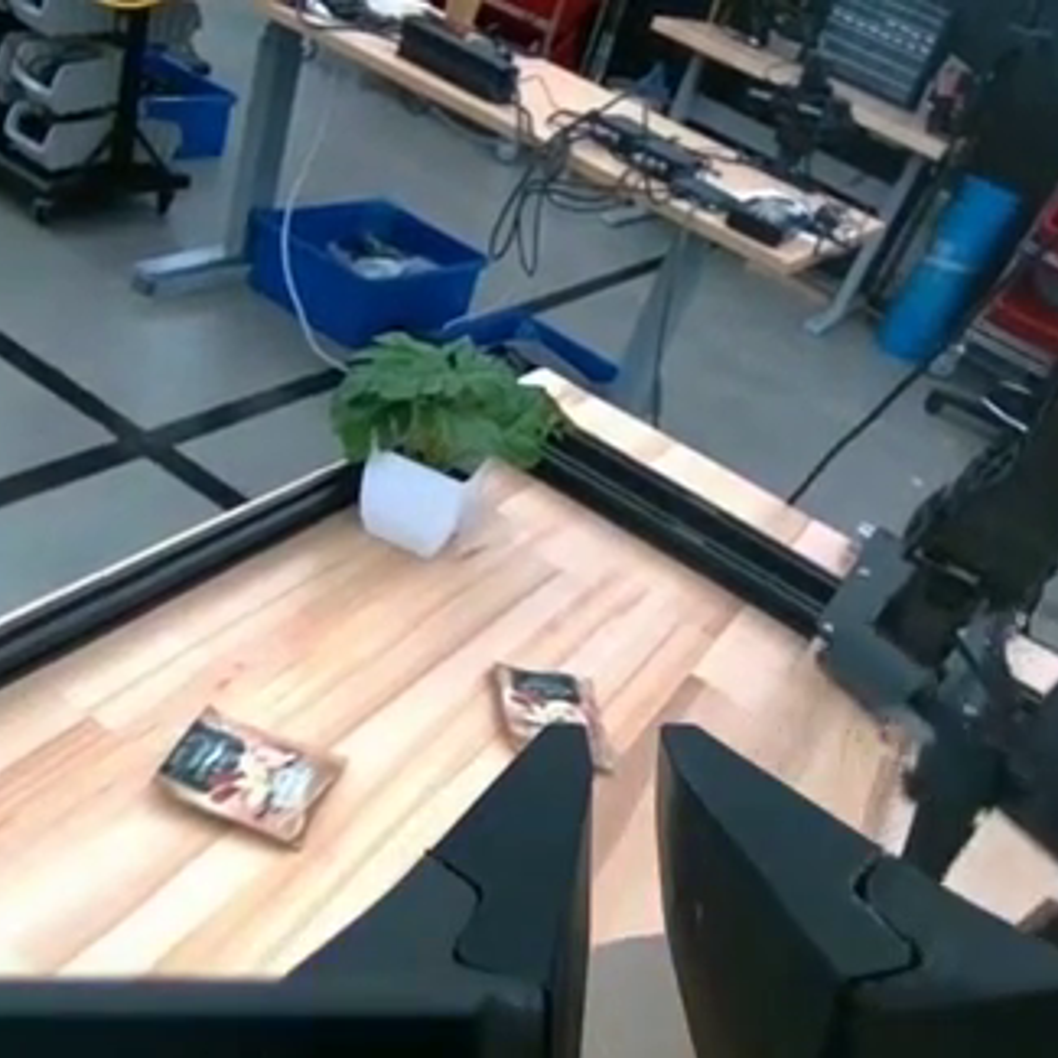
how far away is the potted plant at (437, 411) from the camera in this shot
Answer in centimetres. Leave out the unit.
62

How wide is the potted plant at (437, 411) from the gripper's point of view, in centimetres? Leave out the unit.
12

